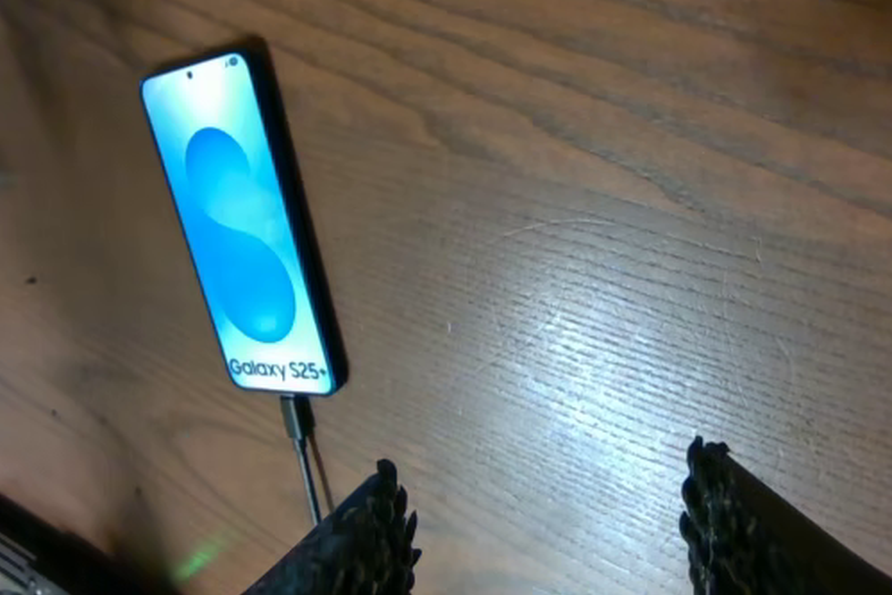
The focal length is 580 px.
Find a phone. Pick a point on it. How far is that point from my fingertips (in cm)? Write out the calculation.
Where the fingertips would meet: pixel (526, 512), depth ~ 9.5 cm
Phone: pixel (213, 104), depth ~ 24.7 cm
Ahead = object depth - fingertip depth = 24.7 - 9.5 = 15.2 cm
Right of the fingertips ~ -13.4 cm
Down from the fingertips ~ -11.8 cm
Straight-line distance = sqrt(ahead**2 + right**2 + down**2) = sqrt(15.2**2 + (-13.4)**2 + (-11.8)**2) = 23.4 cm
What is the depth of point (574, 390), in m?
0.232
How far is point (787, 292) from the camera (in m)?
0.189
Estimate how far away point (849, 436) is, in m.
0.195
